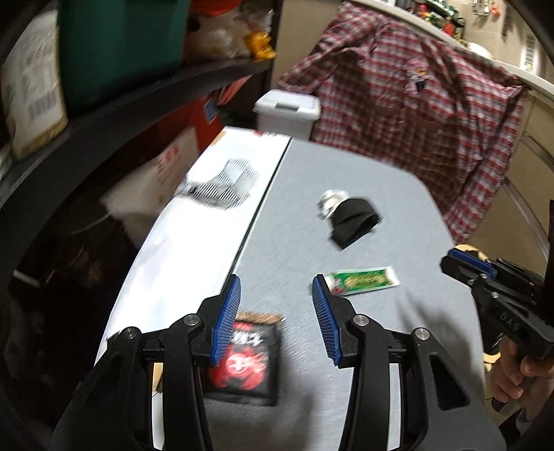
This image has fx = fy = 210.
How far is the tube at x=364, y=281 to the grey table at x=346, y=167 in mm?
Answer: Approximately 259 mm
Measure the white lidded bin at x=287, y=108 to the spot at x=400, y=349, straight line. (Unit: mm)
Answer: Approximately 608 mm
Give the depth of the spot at x=332, y=369 relative to the camera. (Unit: mm)
Answer: Approximately 159 mm
